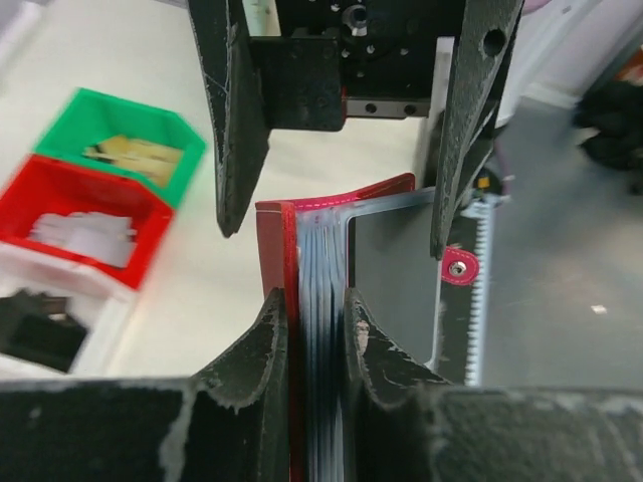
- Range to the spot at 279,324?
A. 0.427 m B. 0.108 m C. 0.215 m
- B
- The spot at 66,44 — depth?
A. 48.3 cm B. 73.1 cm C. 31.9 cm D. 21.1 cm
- B
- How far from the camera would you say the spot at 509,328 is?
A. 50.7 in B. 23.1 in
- B
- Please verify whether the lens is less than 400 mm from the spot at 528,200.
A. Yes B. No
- B
